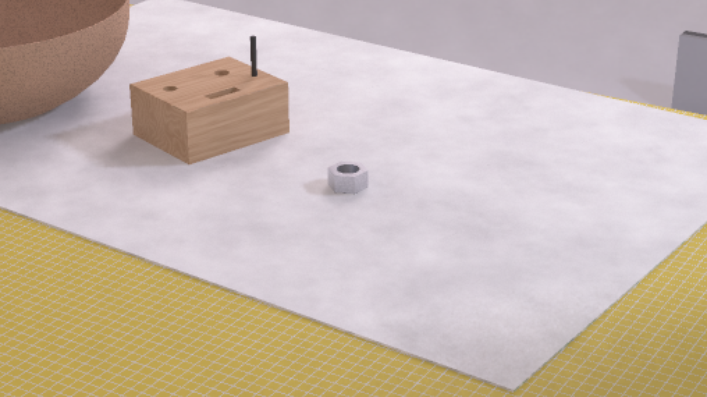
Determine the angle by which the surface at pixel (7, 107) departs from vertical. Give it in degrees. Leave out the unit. 45
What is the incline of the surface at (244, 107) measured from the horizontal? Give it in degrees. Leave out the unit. 90
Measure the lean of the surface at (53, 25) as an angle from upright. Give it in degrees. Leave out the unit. 42
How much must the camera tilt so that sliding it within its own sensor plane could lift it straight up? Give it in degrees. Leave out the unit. 25
